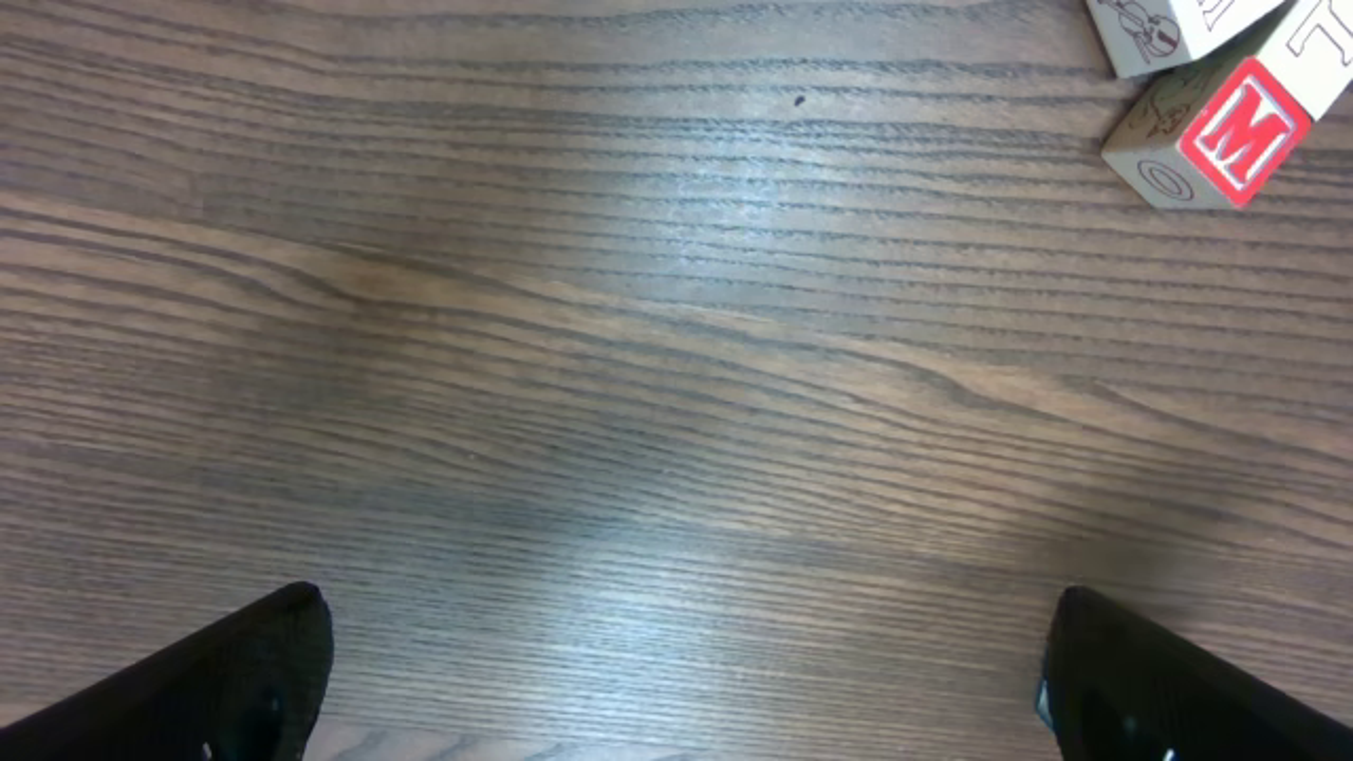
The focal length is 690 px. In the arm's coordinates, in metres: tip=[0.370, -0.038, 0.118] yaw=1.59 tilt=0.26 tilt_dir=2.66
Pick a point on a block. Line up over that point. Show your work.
Block: at (1206, 138)
Going straight down, the gripper lands at: (624, 399)
Error right in the image ~ 0.159 m
Error up in the image ~ 0.080 m
Image right, in the arm's axes = (cos(yaw), sin(yaw)) = (cos(1.59), sin(1.59)) = (-0.019, 1.000)
Image up, in the arm's axes = (-sin(yaw), cos(yaw)) = (-1.000, -0.019)
Move = error right * image right + error up * image up = 0.159 * (-0.019, 1.000) + 0.080 * (-1.000, -0.019) = (-0.083, 0.157) m
New position = tip + move = (0.370, -0.038) + (-0.083, 0.157) = (0.287, 0.119) m
Distance to move = sqrt((-0.083)**2 + 0.157**2) = 0.178 m
Lined up already (within 0.02 m)? 0.178 >= 0.02, so no
